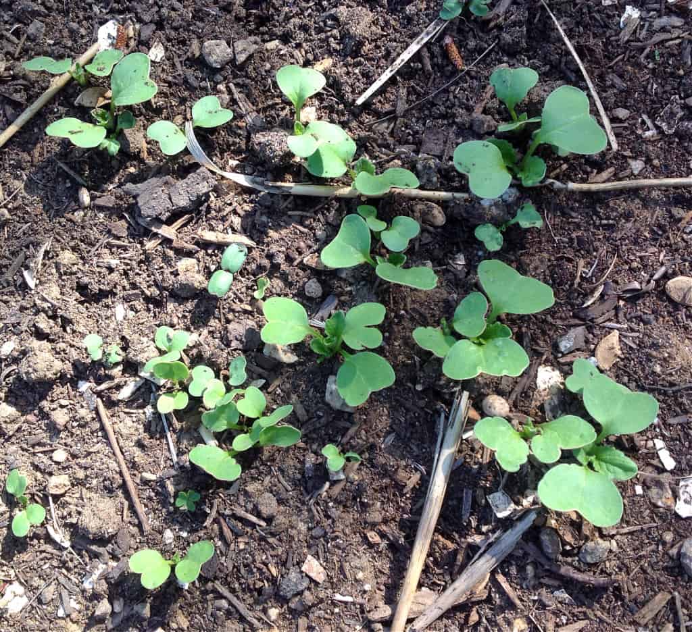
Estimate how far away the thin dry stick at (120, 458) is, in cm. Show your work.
Endpoints: (96, 397), (148, 534)
True size ≈ 5.0 cm
Apparent size = √((148 - 96)² + (534 - 397)²) = 147 px
Focal length ≈ 860 px
Depth = focal length × true size / apparent size = 860 × 5.0 / 147 = 29.3 cm
